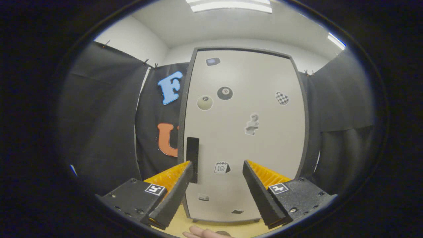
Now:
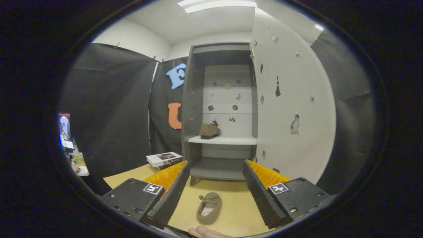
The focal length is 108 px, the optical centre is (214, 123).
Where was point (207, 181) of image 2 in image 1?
hidden
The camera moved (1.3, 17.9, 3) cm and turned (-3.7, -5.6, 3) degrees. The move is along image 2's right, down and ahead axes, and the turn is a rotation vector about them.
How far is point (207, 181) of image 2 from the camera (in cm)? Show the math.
In image 1: hidden, so can't triangulate
Estimated depth: about 59.9 cm
